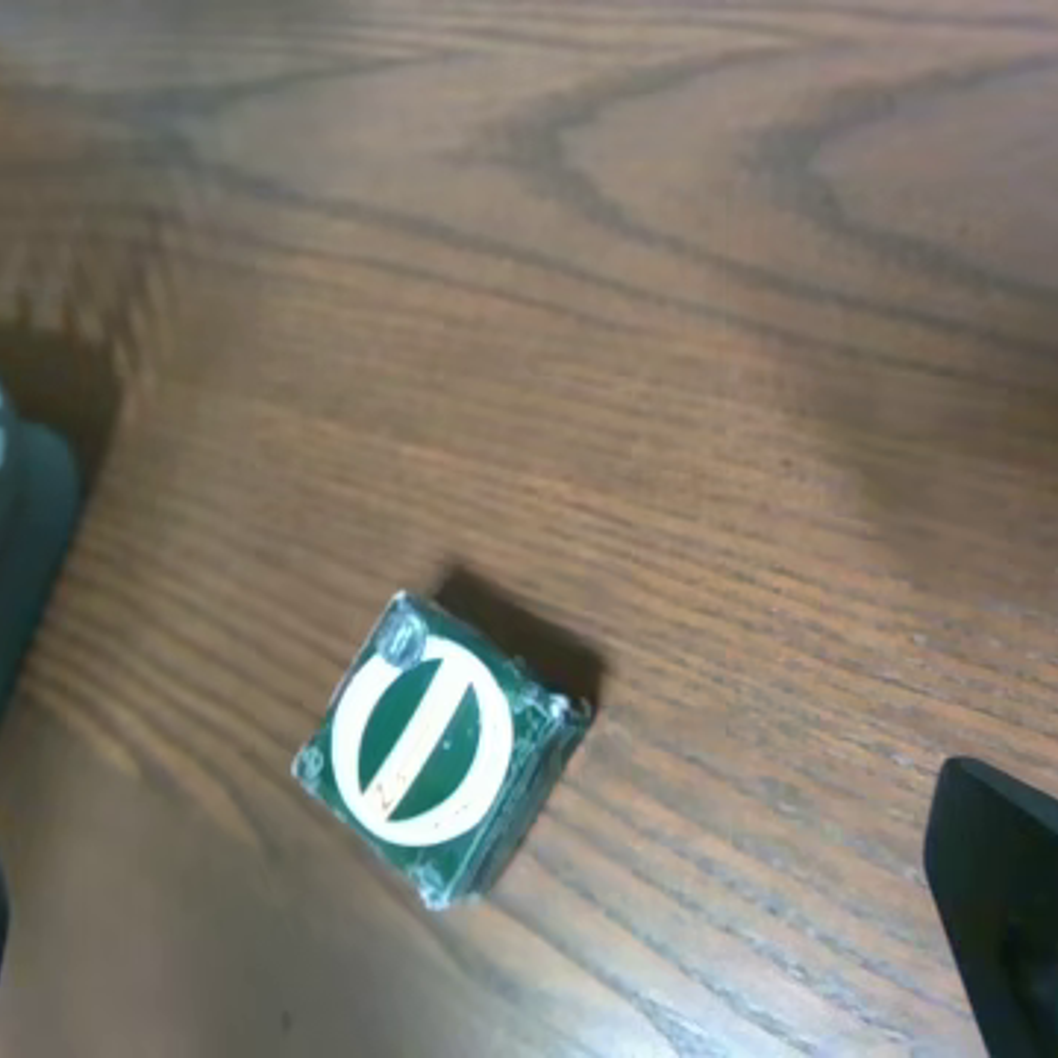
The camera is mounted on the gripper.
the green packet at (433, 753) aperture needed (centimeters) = 6.5
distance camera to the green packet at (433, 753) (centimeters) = 25.8
